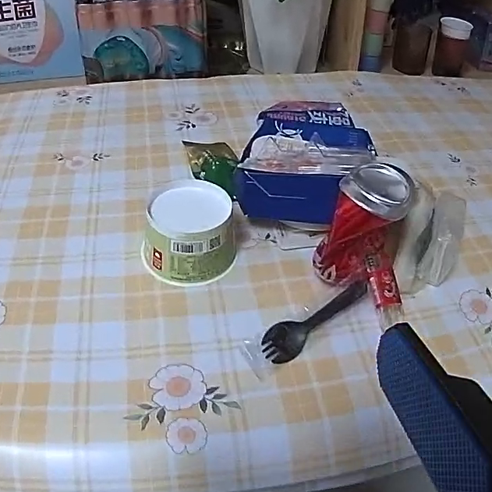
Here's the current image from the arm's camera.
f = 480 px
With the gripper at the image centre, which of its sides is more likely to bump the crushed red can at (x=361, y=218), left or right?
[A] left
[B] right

[B] right

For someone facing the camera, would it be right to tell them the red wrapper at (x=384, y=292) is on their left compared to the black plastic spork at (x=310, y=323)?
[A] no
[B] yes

[B] yes

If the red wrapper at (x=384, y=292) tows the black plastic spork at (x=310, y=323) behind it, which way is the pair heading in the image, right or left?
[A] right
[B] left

[A] right

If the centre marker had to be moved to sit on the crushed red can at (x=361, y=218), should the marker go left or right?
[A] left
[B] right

[B] right

